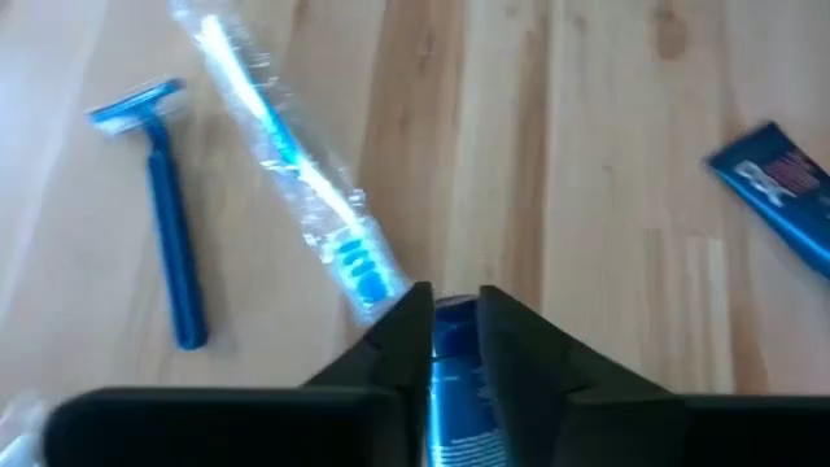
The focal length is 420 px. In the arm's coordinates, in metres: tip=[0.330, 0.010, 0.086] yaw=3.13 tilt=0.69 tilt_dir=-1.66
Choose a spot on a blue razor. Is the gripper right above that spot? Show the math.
Blue razor: at (162, 214)
Going straight down, the gripper lands at: (438, 330)
Error right in the picture: about -0.117 m
Error up in the picture: about 0.050 m
Picture right, in the arm's axes = (cos(yaw), sin(yaw)) = (cos(3.13), sin(3.13)) = (-1.000, 0.012)
Picture up, in the arm's axes = (-sin(yaw), cos(yaw)) = (-0.012, -1.000)
Move = error right * picture right + error up * picture up = -0.117 * (-1.000, 0.012) + 0.050 * (-0.012, -1.000) = (0.116, -0.051) m
Target = tip + move = (0.330, 0.010) + (0.116, -0.051) = (0.446, -0.041) m
Distance to move = sqrt(0.116^2 + (-0.051)^2) = 0.127 m
Lined up (within 0.02 m)? 0.127 >= 0.02, so no
